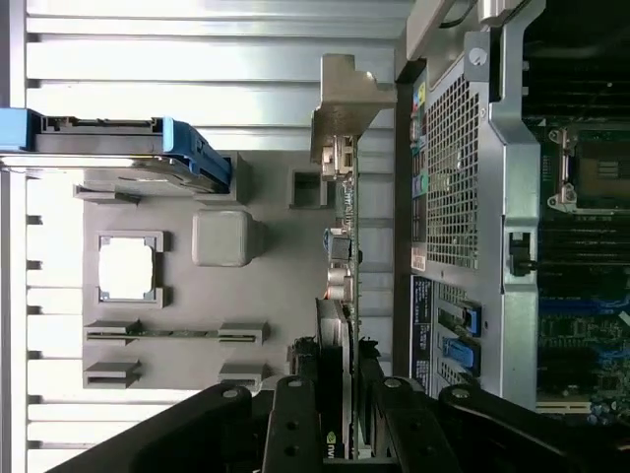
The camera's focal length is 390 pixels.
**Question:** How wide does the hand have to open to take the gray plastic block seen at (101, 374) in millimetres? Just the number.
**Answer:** 22

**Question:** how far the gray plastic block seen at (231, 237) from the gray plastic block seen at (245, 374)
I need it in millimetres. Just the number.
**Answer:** 164

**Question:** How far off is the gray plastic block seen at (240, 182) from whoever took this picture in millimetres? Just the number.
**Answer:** 307

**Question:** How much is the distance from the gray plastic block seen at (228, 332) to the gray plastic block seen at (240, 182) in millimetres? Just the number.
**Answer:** 121

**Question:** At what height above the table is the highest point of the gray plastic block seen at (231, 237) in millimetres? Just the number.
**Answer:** 142

